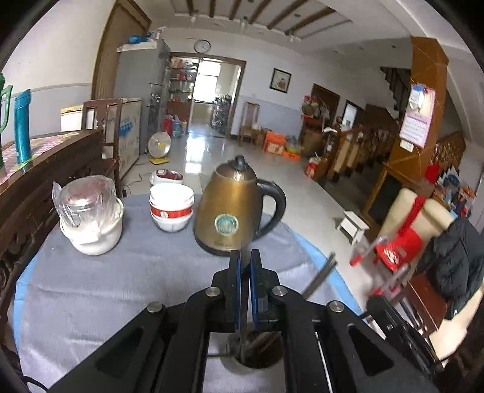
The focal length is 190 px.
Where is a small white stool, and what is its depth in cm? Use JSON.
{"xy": [351, 223], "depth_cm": 165.6}
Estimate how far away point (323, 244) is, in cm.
158.6
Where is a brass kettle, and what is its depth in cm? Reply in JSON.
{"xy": [229, 213], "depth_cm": 39.8}
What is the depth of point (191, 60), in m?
3.153
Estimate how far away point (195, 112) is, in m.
4.135
